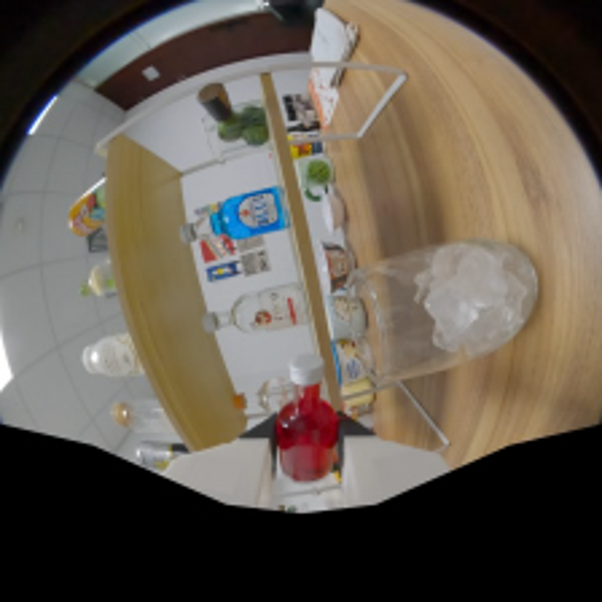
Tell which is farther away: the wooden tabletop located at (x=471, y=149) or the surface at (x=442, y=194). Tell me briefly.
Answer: The surface at (x=442, y=194) sits farther back.
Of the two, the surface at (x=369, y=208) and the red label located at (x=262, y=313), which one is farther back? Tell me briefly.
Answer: The surface at (x=369, y=208), it's more distant.
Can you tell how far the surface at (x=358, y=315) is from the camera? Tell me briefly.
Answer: I'd estimate 14.1 cm.
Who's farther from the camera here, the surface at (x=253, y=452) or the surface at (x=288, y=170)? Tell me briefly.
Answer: I'd go with the surface at (x=288, y=170).
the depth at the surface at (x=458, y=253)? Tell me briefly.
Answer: That's 9.8 cm.
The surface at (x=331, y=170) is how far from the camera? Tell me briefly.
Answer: 54.4 cm from the camera.
